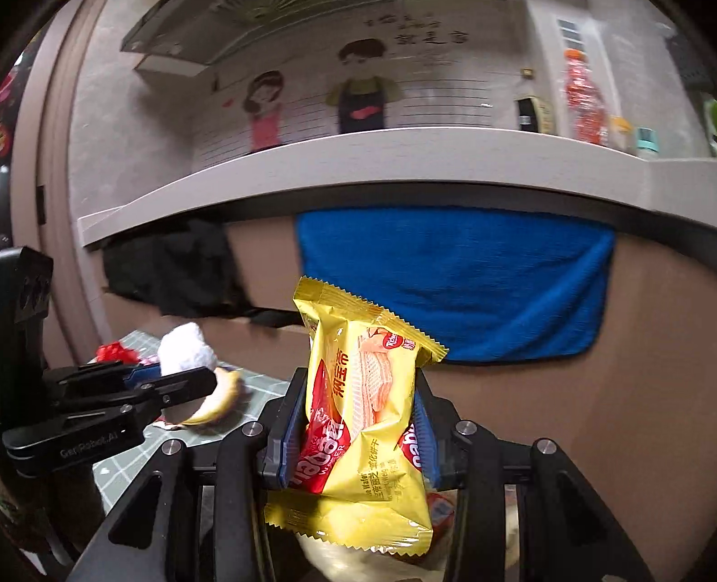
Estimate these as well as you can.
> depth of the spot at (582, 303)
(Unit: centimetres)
22.7cm.
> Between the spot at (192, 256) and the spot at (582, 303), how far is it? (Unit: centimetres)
53.5cm.
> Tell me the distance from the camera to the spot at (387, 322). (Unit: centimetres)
11.6cm.
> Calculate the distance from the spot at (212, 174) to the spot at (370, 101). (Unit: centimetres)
65.0cm.
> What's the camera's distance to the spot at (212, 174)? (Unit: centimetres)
31.5cm.
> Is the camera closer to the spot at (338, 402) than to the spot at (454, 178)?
Yes.
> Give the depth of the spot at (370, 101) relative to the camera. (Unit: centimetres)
73.3cm.
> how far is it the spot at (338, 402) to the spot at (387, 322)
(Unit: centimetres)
3.9cm.
